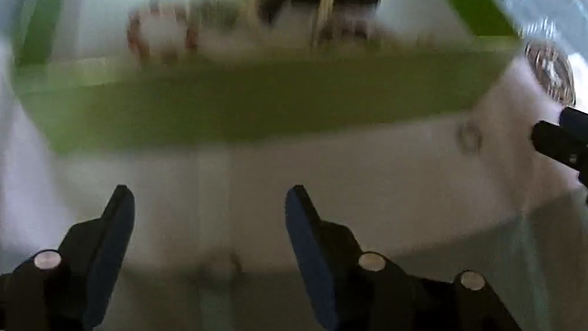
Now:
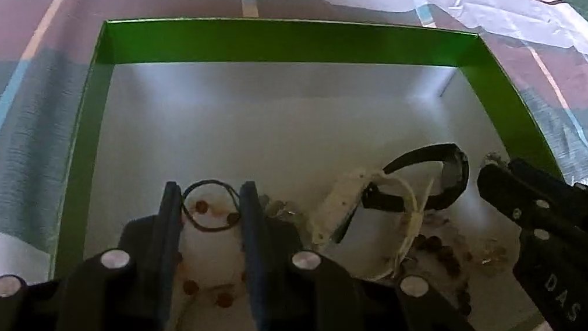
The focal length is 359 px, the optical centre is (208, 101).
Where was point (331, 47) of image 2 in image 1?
out of view
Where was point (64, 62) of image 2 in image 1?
out of view
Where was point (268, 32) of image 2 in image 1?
out of view
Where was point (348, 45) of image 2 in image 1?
out of view
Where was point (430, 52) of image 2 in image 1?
out of view
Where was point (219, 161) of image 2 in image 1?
out of view
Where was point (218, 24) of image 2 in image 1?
out of view
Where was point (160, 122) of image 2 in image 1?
out of view
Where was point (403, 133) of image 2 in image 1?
out of view
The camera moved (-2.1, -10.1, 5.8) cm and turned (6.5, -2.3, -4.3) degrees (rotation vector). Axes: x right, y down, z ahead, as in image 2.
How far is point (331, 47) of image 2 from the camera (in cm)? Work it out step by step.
Same point in image 1: out of view, so can't triangulate
Depth ≈ 22.0 cm
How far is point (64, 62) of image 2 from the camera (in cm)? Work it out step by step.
Same point in image 1: out of view, so can't triangulate
Depth ≈ 27.8 cm
